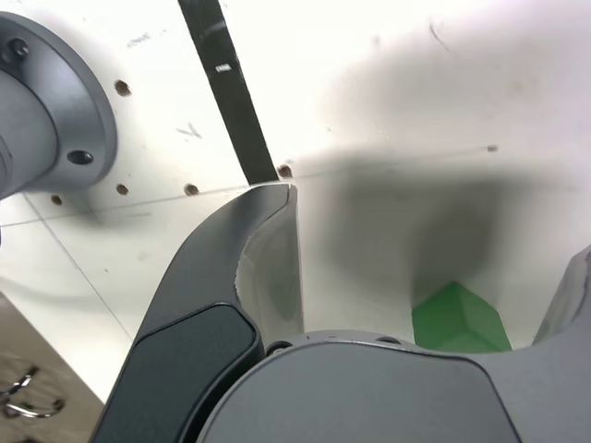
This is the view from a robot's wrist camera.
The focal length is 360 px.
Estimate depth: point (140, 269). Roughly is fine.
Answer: approx. 284 millimetres
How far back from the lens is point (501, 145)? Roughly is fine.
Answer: approx. 183 millimetres
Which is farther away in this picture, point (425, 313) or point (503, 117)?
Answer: point (425, 313)
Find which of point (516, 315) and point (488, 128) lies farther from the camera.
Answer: point (516, 315)
